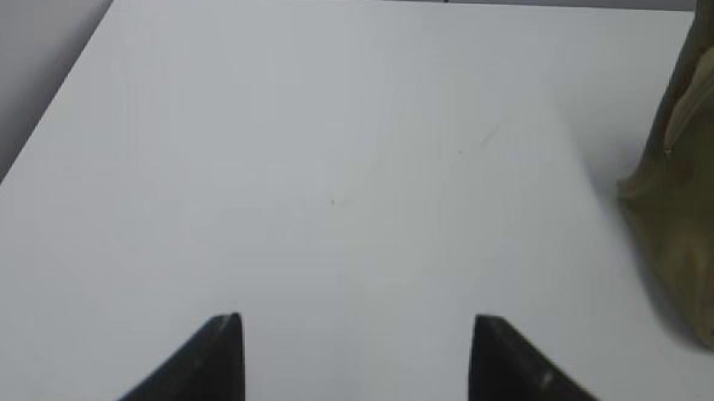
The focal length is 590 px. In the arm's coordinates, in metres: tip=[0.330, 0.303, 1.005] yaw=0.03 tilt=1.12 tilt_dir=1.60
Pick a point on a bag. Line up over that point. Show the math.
Bag: pixel (677, 198)
Going straight down, the gripper lands: below the picture
Error right in the picture ≈ 0.227 m
Error up in the picture ≈ 0.232 m
Picture right, in the arm's axes = (cos(yaw), sin(yaw)) = (cos(0.03), sin(0.03)) = (1.000, 0.030)
Picture up, in the arm's axes = (-sin(yaw), cos(yaw)) = (-0.030, 1.000)
Move = error right · picture right + error up · picture up = 0.227 · (1.000, 0.030) + 0.232 · (-0.030, 1.000) = (0.220, 0.239) m
New position = tip + move = (0.330, 0.303) + (0.220, 0.239) = (0.550, 0.542) m
Length of the move = √(0.220² + 0.239²) = 0.325 m
Lined up already (within 0.02 m)? 0.325 ≥ 0.02, so no
